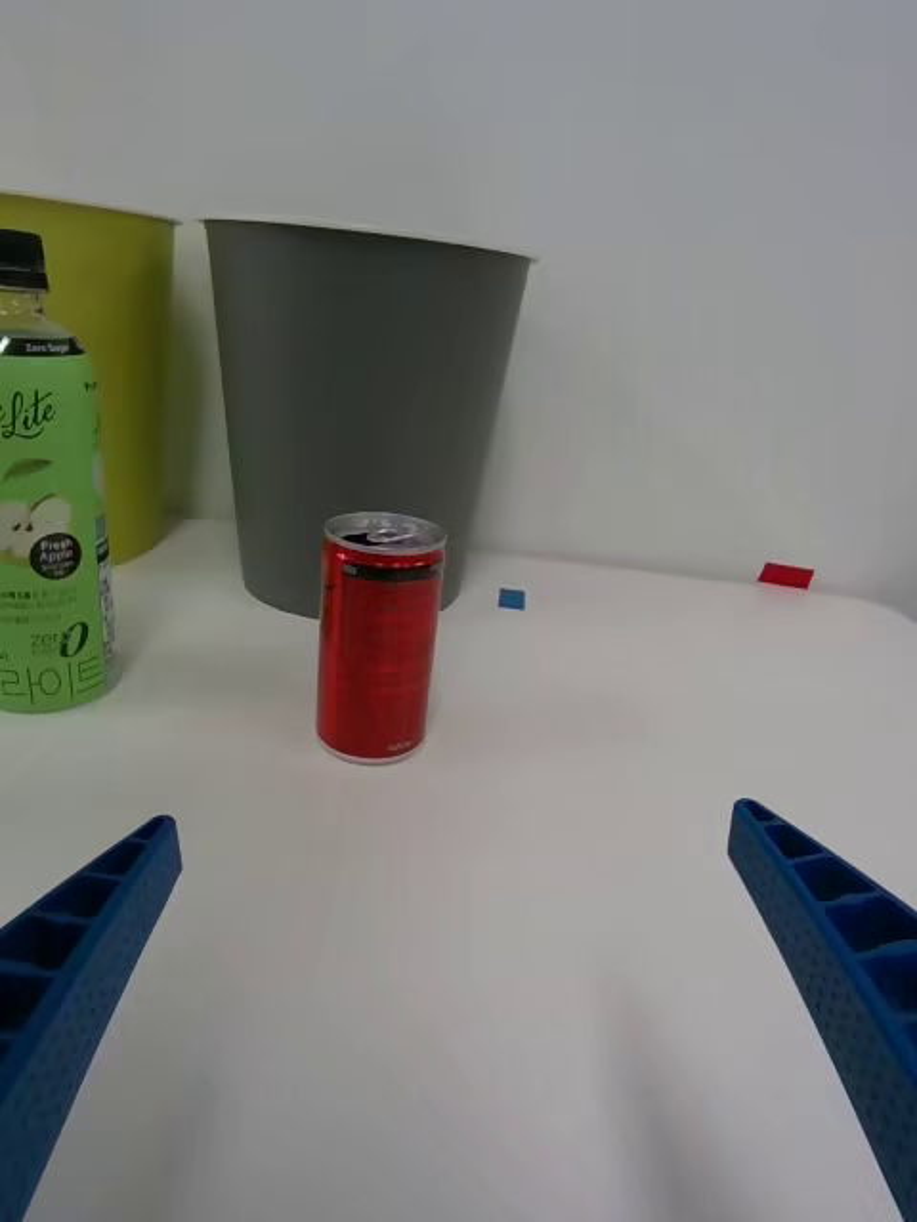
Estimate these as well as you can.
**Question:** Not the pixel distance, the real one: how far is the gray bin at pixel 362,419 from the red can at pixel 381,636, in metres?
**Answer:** 0.163 m

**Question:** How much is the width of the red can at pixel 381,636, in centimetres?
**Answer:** 5.0 cm

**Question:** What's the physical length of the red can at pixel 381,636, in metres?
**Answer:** 0.113 m

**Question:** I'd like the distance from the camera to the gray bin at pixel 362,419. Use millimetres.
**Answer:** 423 mm

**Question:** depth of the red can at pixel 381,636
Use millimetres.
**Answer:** 314 mm

